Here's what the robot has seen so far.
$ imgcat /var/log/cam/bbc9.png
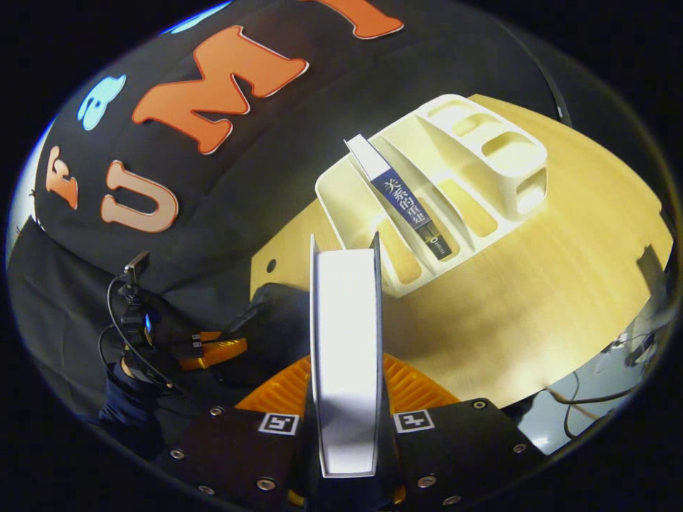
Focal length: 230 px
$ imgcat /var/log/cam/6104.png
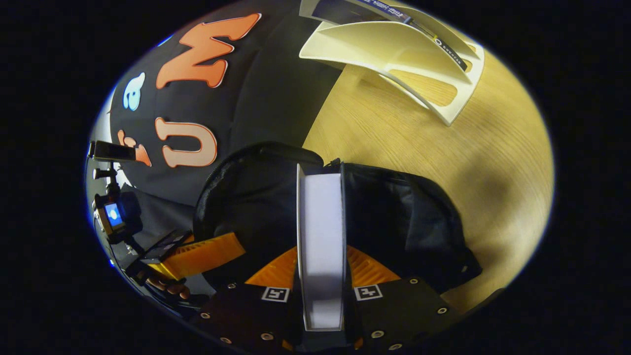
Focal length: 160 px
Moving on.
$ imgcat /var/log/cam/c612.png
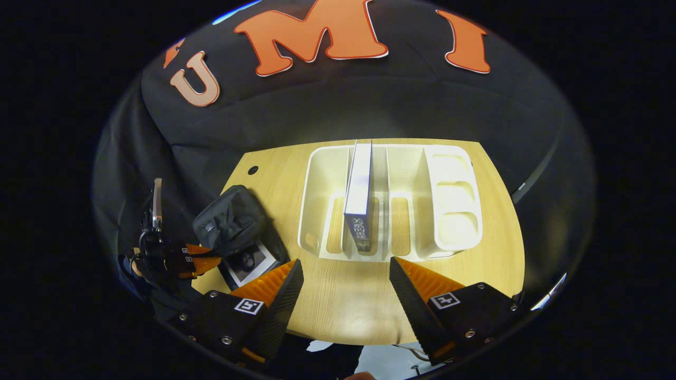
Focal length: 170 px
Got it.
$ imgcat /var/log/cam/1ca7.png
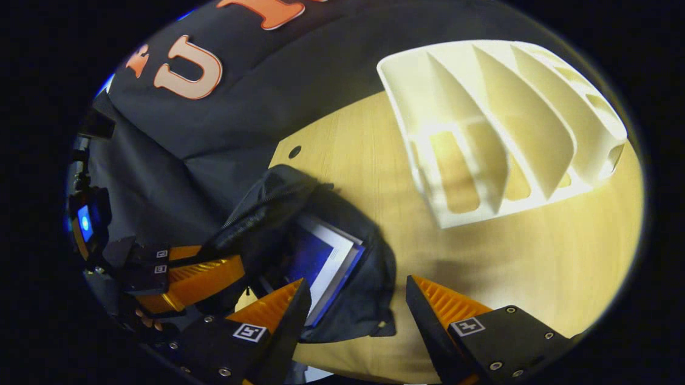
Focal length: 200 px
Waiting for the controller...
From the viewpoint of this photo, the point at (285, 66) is 39 cm away.
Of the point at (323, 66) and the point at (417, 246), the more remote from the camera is the point at (323, 66).
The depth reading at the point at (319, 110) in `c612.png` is 46 cm.
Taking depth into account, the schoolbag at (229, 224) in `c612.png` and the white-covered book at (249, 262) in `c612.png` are 14 cm apart.
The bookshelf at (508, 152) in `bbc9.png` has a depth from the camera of 26 cm.
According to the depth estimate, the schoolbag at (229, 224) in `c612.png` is 42 cm from the camera.
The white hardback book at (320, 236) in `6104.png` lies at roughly 11 cm from the camera.
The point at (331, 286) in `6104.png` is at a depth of 9 cm.
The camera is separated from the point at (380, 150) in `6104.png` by 29 cm.
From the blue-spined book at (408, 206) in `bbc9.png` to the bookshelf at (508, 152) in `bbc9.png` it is 23 cm.
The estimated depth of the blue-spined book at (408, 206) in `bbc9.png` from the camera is 28 cm.
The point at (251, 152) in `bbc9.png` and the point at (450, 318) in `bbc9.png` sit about 62 cm from each other.
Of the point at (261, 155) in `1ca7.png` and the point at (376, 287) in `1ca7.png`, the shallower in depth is the point at (376, 287) in `1ca7.png`.
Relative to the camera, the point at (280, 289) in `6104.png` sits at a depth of 7 cm.
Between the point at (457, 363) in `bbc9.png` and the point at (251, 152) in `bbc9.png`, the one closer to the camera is the point at (457, 363) in `bbc9.png`.
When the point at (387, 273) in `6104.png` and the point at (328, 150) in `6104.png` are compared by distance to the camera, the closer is the point at (387, 273) in `6104.png`.
